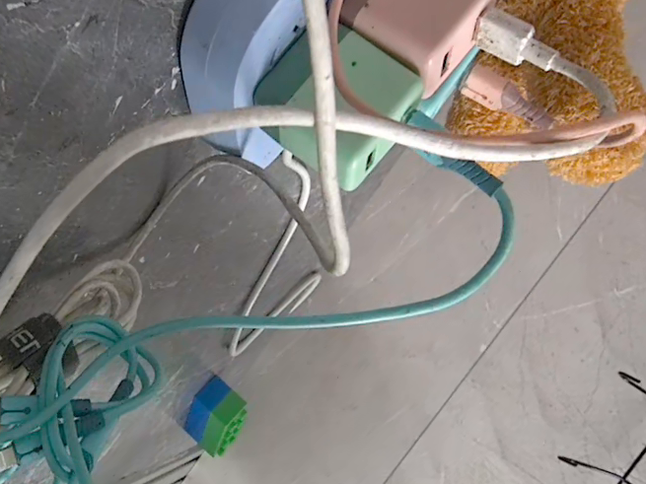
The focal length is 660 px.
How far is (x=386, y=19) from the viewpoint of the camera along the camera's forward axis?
24.6 cm

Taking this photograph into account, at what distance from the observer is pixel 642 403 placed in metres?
0.727

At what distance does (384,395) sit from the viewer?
0.760m

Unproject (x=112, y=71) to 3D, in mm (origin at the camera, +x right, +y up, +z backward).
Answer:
(-71, 53, -212)

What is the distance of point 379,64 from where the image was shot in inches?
9.54

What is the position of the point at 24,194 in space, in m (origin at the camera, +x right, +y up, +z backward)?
(-0.100, 0.015, -0.205)

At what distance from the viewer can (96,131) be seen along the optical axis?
222mm

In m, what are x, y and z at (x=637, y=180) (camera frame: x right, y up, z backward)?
(0.291, 0.054, -0.758)

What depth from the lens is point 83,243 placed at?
10.21 inches

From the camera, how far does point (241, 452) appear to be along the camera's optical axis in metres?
0.772

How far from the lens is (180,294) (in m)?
0.394

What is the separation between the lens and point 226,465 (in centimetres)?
77.1
